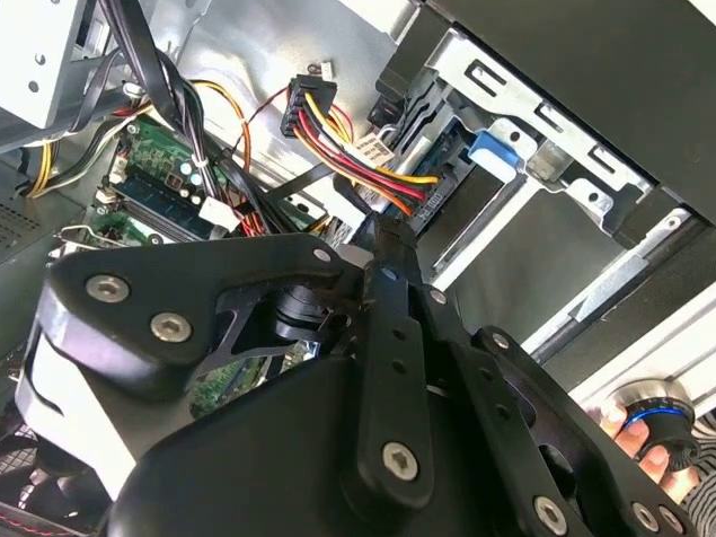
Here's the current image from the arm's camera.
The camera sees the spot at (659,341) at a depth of 37 centimeters.
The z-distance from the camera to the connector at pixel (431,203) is 16 centimeters.
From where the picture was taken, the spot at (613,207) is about 15 centimeters away.
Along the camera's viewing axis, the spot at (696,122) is 13 centimeters out.
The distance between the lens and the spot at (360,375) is 8 centimeters.
